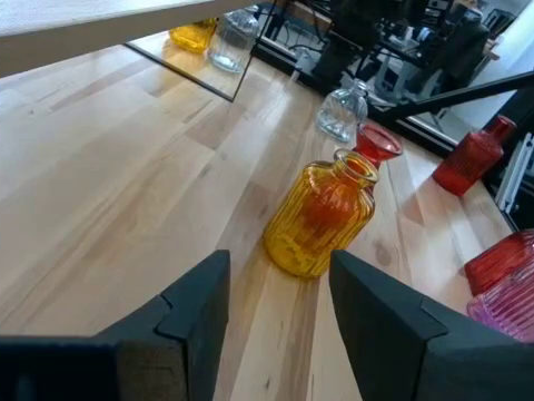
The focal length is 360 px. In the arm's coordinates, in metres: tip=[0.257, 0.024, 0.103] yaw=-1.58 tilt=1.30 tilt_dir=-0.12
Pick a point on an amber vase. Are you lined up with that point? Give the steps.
Amber vase: at (325, 212)
Spot straight below the gripper: below the picture
Error right in the picture ≈ 0.065 m
Error up in the picture ≈ 0.121 m
Picture right, in the arm's axes = (cos(yaw), sin(yaw)) = (cos(-1.58), sin(-1.58)) = (-0.009, -1.000)
Picture up, in the arm's axes = (-sin(yaw), cos(yaw)) = (1.000, -0.009)
Move = error right * picture right + error up * picture up = 0.065 * (-0.009, -1.000) + 0.121 * (1.000, -0.009) = (0.120, -0.066) m
Goal = tip + move = (0.257, 0.024) + (0.120, -0.066) = (0.377, -0.042) m
Distance to move = sqrt(0.120^2 + (-0.066)^2) = 0.137 m
Lined up (within 0.02 m)? 0.137 >= 0.02, so no
